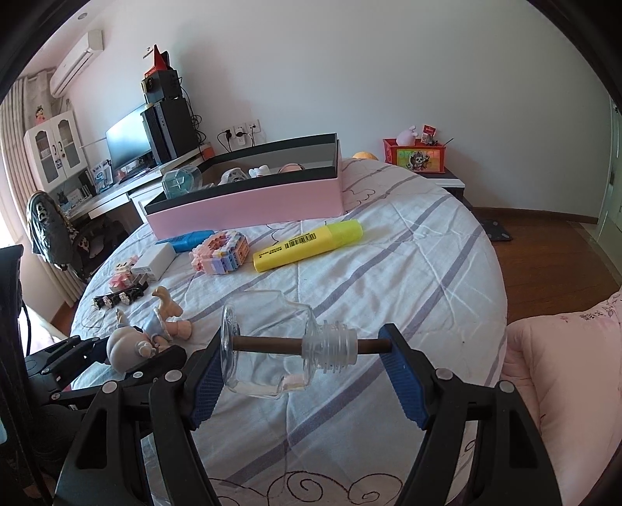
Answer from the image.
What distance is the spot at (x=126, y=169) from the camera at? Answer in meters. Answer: 1.459 m
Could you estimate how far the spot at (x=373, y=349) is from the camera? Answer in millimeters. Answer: 95 mm
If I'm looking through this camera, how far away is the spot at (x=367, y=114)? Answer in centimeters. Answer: 117.5 cm
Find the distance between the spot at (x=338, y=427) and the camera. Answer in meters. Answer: 0.099 m
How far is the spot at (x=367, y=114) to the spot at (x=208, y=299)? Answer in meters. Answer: 1.418 m
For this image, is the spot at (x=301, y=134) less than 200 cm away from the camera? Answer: Yes
